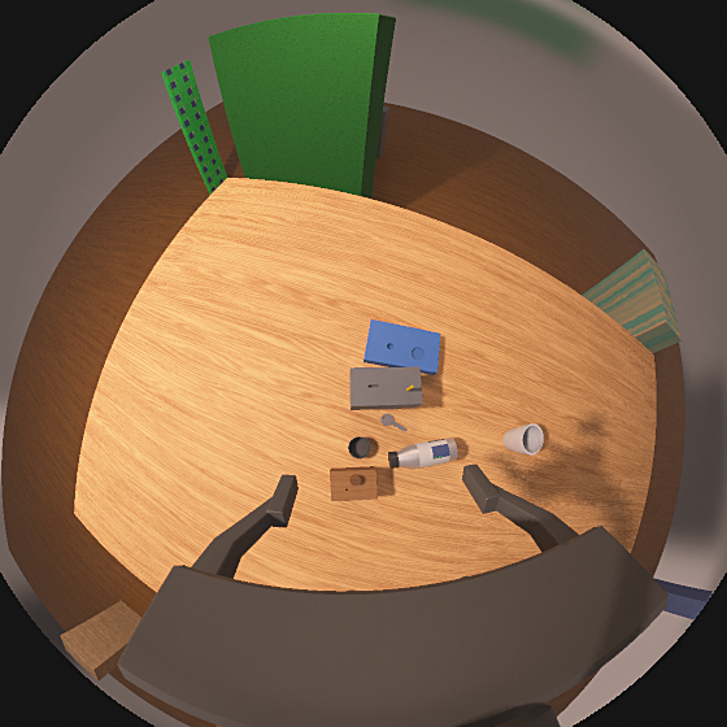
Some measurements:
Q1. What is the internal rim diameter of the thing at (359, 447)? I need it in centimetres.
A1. Approx. 3.7 cm.

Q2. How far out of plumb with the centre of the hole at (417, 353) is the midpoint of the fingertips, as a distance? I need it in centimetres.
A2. Approx. 20.9 cm.

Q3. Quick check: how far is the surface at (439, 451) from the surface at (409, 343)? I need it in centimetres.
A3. Approx. 20.5 cm.

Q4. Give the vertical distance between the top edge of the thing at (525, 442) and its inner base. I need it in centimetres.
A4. Approx. 6.9 cm.

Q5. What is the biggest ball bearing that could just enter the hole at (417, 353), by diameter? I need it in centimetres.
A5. Approx. 2.6 cm.

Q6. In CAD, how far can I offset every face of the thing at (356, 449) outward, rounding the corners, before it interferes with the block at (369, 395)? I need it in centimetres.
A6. Approx. 4.8 cm.

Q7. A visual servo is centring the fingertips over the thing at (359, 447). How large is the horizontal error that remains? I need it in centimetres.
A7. Approx. 0.6 cm.

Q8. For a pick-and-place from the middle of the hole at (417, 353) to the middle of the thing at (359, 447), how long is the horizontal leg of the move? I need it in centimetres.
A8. Approx. 20.3 cm.

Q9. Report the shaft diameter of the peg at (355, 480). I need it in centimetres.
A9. Approx. 1.7 cm.

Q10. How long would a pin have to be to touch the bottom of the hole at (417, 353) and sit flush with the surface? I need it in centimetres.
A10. Approx. 0.4 cm.

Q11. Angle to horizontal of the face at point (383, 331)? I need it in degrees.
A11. Approx. 0 degrees.

